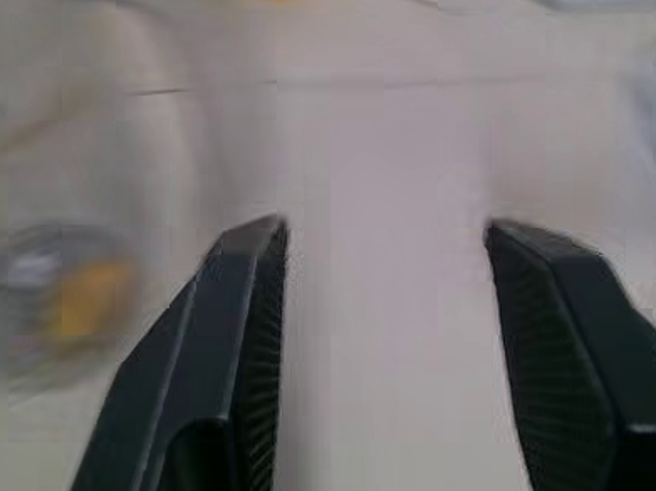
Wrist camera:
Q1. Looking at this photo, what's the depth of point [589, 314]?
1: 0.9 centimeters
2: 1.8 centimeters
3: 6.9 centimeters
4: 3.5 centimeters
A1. 3: 6.9 centimeters

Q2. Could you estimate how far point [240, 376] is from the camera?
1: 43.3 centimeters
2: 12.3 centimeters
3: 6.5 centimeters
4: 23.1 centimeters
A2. 3: 6.5 centimeters

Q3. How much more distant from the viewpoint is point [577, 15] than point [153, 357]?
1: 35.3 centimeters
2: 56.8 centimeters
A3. 1: 35.3 centimeters

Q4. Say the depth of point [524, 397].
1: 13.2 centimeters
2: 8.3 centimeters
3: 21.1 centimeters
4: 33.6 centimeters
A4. 2: 8.3 centimeters

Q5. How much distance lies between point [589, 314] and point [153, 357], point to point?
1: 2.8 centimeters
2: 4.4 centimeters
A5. 2: 4.4 centimeters

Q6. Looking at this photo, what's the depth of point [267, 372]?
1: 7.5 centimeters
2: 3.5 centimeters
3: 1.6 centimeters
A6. 1: 7.5 centimeters

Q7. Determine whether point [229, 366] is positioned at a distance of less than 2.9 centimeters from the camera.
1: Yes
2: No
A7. 2: No

